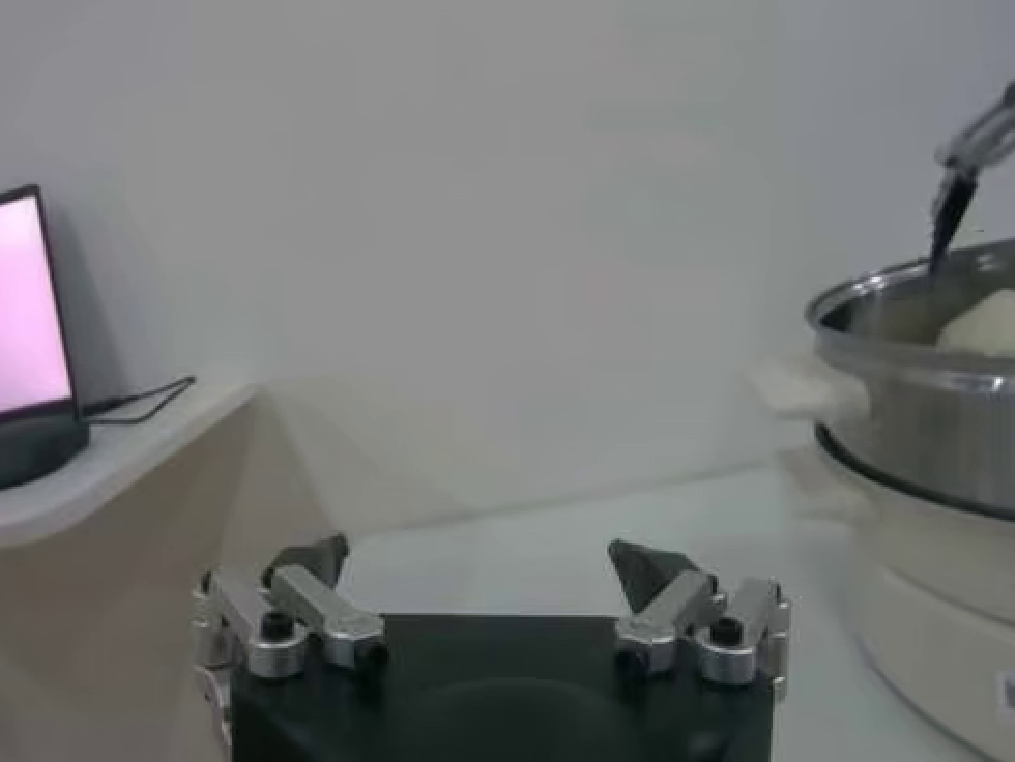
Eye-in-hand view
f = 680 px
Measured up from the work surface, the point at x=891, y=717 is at 0.0 cm.
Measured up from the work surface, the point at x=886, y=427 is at 18.3 cm.
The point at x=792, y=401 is 19.7 cm above the work surface.
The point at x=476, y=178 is 34.6 cm above the work surface.
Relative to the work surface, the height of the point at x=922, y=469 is 16.7 cm.
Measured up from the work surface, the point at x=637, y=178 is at 31.0 cm.
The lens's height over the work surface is 33.8 cm.
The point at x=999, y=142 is 29.4 cm above the work surface.
